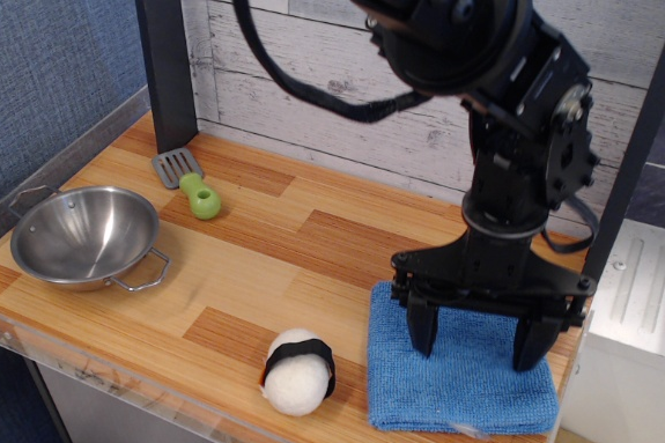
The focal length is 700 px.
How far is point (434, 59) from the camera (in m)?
0.223
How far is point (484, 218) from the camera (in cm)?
33.0
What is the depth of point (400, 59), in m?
0.231
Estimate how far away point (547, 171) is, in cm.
29.4
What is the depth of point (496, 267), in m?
0.350
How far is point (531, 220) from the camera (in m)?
0.327
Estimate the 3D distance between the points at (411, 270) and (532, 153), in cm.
9.2
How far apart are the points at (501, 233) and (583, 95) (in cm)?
7.0
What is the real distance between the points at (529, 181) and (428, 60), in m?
0.102
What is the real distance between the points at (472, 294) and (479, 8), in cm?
19.4
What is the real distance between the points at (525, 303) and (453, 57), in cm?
19.1
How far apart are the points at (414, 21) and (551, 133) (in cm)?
10.6
